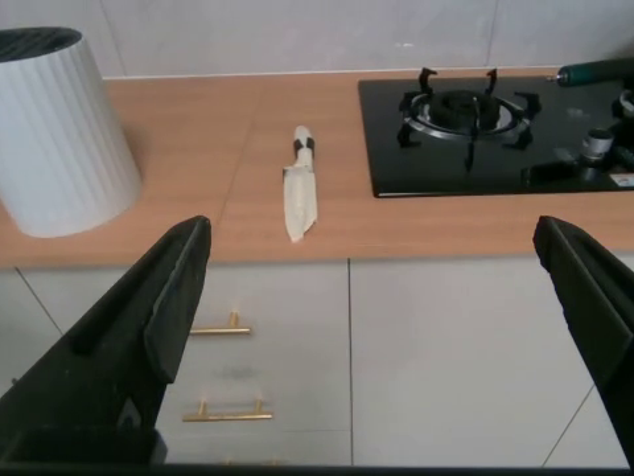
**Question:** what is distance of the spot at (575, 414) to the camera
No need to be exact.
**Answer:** Around 30 inches

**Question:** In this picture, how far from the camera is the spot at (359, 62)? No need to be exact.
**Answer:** Around 35 inches

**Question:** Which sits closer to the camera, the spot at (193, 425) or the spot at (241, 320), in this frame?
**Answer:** The spot at (241, 320)

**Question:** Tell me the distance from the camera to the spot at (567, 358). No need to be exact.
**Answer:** Around 24 inches

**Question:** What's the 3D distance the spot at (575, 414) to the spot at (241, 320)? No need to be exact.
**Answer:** Around 26 inches

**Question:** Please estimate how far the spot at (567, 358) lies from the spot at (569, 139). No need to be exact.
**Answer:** Around 13 inches

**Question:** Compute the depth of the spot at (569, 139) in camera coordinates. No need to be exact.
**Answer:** Around 23 inches

